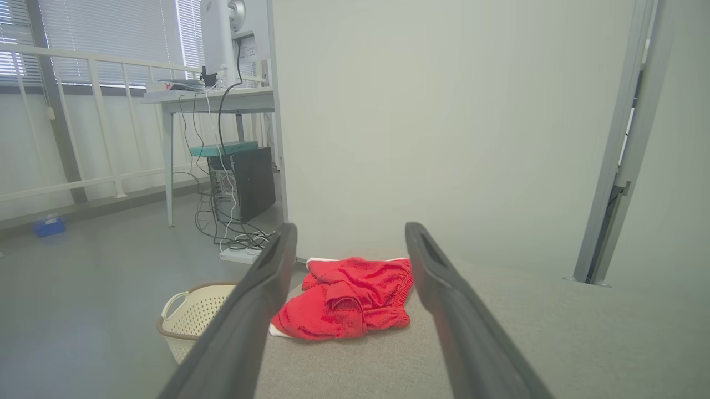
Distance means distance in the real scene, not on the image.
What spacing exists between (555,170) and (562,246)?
202 mm

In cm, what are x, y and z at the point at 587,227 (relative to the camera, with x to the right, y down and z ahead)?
(56.9, 8.0, 65.9)

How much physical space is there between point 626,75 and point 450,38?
1.284 ft

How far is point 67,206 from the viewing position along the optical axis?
182.6cm

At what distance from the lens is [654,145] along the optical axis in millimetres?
566

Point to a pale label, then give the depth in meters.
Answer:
(247, 50), 1.177 meters

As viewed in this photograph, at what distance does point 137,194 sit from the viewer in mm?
2126

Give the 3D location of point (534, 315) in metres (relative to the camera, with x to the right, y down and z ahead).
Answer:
(0.242, 0.163, 0.365)

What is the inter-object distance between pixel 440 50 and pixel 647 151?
0.522 m

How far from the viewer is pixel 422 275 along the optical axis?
8.4 centimetres

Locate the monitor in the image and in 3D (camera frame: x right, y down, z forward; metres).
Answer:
(217,34), at (-0.602, -0.702, 1.167)

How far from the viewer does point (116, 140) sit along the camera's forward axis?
6.591ft

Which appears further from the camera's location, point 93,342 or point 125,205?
point 125,205

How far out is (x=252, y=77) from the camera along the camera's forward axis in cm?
121.7

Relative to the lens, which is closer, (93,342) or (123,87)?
(93,342)

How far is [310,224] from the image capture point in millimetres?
1081

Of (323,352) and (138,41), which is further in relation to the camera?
(138,41)

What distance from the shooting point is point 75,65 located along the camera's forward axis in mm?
1742

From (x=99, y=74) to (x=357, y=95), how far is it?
2.165 m
